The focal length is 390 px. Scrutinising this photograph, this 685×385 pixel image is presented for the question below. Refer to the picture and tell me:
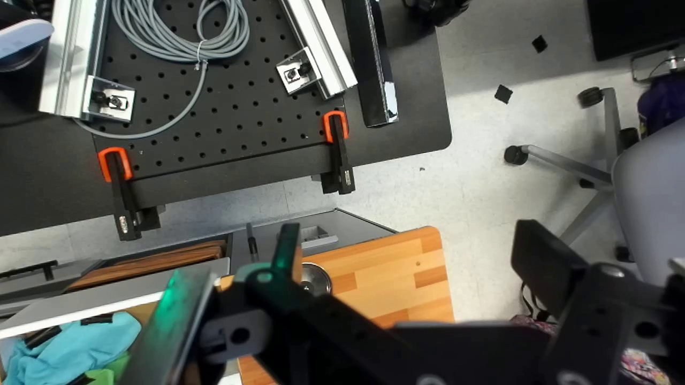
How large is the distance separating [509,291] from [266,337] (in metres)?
1.459

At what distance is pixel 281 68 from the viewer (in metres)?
0.480

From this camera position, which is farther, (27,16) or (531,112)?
(531,112)

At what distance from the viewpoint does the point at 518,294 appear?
1404 millimetres

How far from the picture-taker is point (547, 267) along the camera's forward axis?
0.437ft

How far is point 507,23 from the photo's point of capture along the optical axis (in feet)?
4.273

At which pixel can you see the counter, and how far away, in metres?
(390, 267), 0.702 metres

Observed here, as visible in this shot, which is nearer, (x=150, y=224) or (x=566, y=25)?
(x=150, y=224)

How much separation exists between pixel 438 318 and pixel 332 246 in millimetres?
237

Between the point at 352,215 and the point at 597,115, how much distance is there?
3.384ft

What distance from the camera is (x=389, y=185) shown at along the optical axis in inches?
49.46

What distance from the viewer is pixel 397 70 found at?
52.9cm

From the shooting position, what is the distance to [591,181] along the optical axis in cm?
128.2

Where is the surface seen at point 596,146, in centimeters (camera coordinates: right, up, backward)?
(93.0, 16.9, -143.3)

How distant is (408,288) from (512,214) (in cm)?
81.9

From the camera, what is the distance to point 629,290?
10.6cm

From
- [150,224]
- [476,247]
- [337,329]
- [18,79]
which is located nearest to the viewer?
[337,329]

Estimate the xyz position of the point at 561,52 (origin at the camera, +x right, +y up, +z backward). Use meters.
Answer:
(0.761, 0.489, -1.361)
